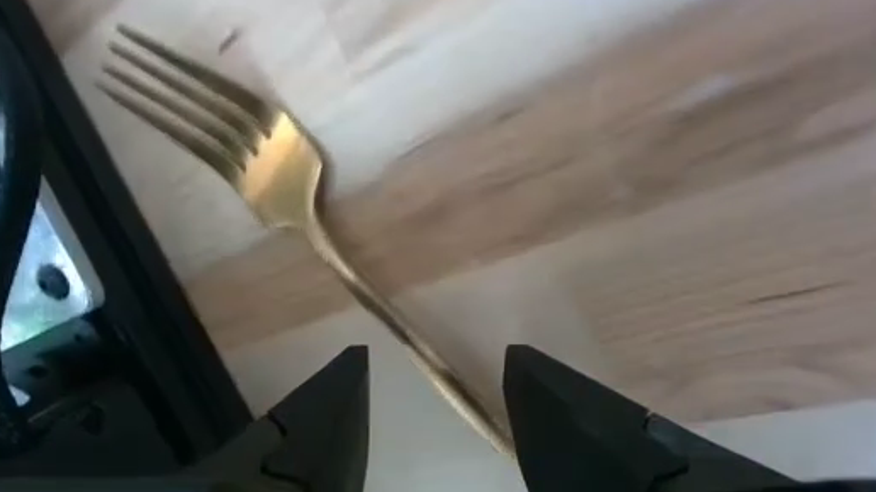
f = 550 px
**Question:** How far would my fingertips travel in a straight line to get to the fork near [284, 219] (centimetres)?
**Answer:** 5.5 centimeters from the fingertips.

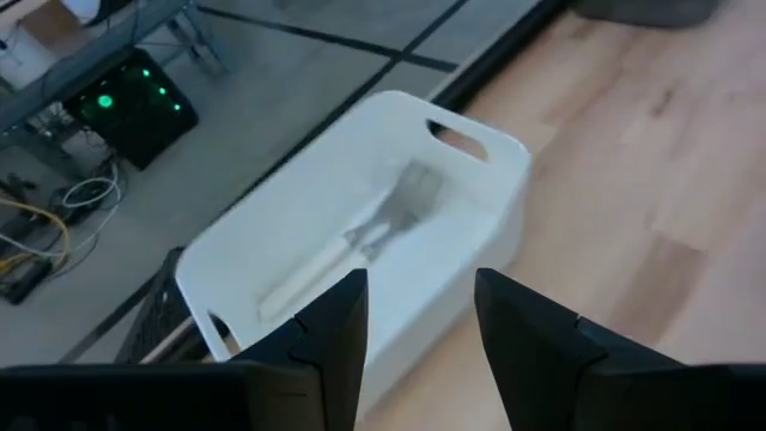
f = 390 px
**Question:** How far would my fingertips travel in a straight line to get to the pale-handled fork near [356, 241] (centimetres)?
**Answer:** 19.8 centimeters from the fingertips.

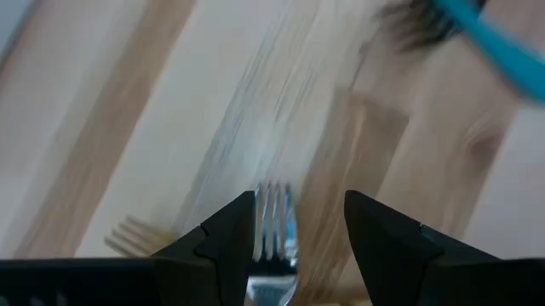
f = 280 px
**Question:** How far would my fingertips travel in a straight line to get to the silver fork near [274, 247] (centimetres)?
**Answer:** 3.6 centimeters from the fingertips.

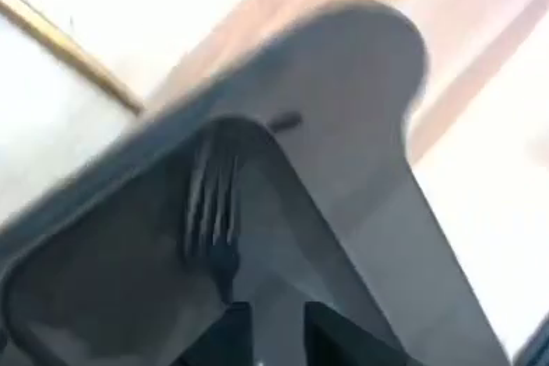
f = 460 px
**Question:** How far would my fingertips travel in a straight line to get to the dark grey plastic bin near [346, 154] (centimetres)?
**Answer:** 10.9 centimeters from the fingertips.

